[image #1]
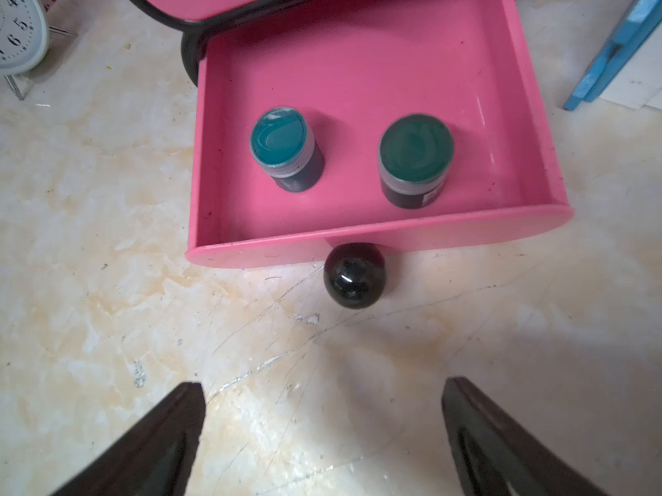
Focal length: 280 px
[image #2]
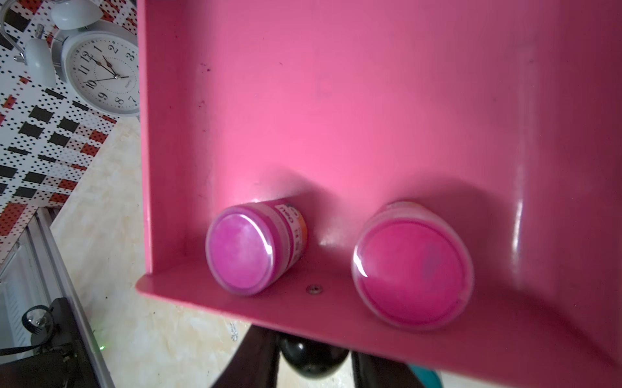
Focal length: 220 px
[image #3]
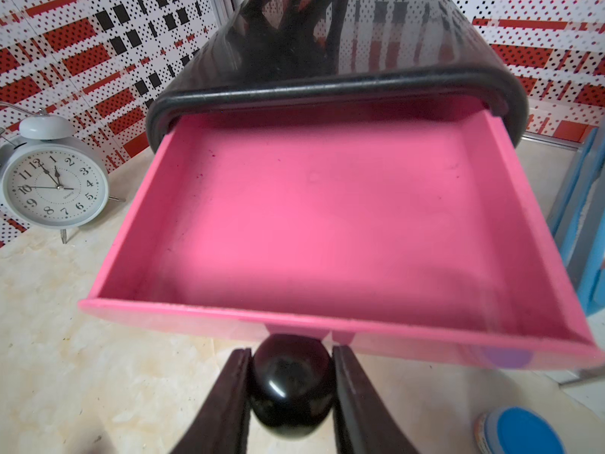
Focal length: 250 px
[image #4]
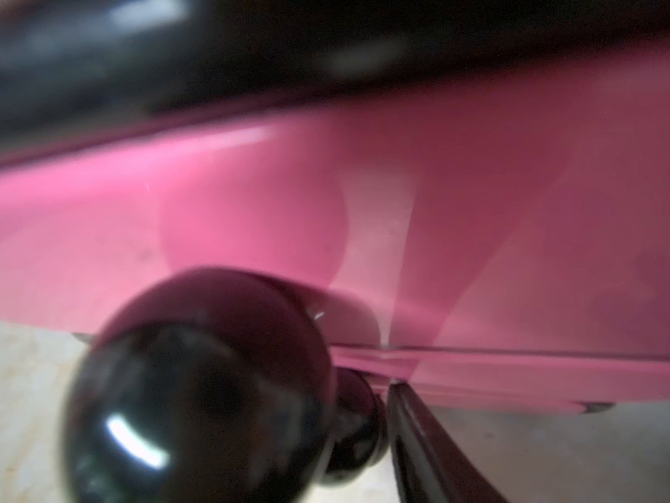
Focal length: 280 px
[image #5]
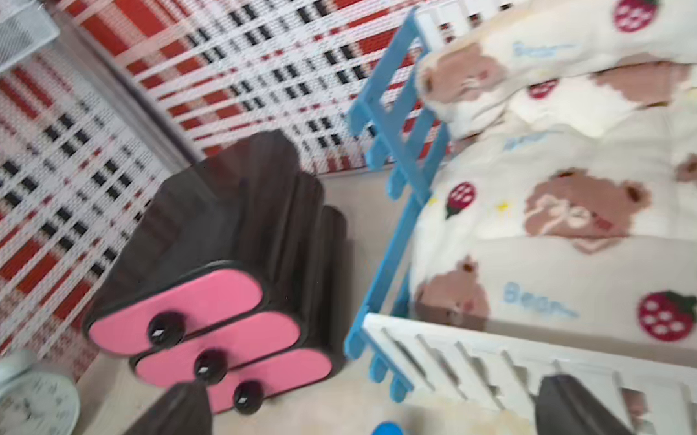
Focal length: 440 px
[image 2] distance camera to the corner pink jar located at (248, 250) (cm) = 7.5
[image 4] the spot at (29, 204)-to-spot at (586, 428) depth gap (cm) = 10.4
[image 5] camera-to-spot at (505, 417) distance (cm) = 35.9
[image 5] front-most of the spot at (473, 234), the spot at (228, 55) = spot at (473, 234)
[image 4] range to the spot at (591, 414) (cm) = 14.6
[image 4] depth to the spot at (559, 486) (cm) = 13.6
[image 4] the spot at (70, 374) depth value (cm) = 22.9
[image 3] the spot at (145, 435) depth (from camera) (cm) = 19.8
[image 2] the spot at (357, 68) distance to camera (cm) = 9.1
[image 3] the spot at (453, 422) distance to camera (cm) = 18.7
